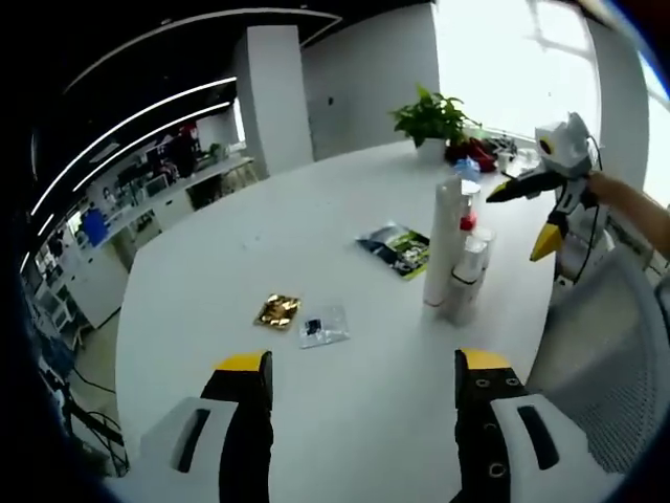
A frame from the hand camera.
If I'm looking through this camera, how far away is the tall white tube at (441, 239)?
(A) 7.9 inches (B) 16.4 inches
A

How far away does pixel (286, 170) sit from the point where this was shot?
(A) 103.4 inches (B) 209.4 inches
A

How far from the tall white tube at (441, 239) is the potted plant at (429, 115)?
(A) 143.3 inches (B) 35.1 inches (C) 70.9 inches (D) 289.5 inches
B

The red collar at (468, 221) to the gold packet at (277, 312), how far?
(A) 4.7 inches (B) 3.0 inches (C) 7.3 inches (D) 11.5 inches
D

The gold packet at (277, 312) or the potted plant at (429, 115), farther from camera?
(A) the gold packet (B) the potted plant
B

